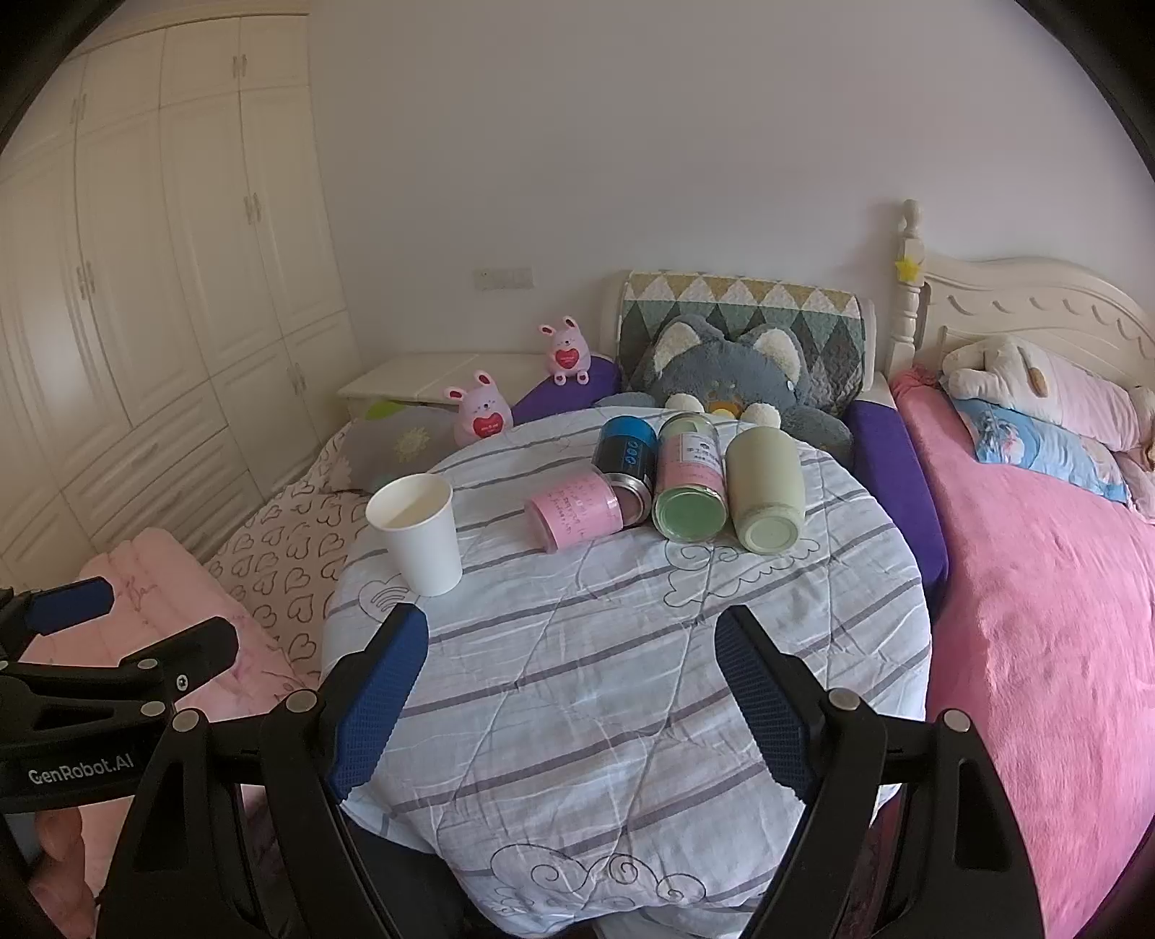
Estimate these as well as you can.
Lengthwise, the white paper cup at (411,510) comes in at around 10.2cm.
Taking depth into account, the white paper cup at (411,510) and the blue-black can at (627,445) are 21.1cm apart.
